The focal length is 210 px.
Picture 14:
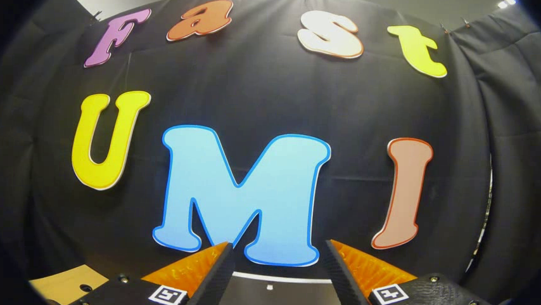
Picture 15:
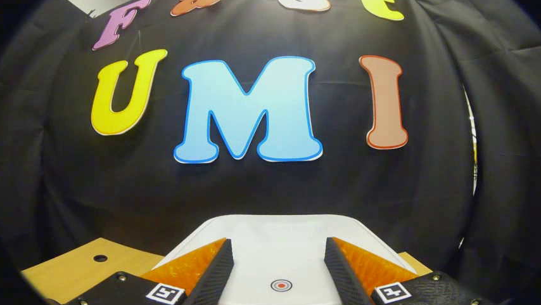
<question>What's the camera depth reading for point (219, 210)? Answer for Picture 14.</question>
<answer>35.3 centimeters</answer>
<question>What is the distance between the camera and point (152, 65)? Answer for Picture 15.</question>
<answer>47.4 centimeters</answer>
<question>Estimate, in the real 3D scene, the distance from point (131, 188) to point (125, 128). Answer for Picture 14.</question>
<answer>16.3 centimeters</answer>
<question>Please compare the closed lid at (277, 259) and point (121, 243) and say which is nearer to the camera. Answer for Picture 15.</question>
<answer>the closed lid at (277, 259)</answer>
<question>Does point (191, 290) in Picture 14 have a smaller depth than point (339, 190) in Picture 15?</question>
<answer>yes</answer>
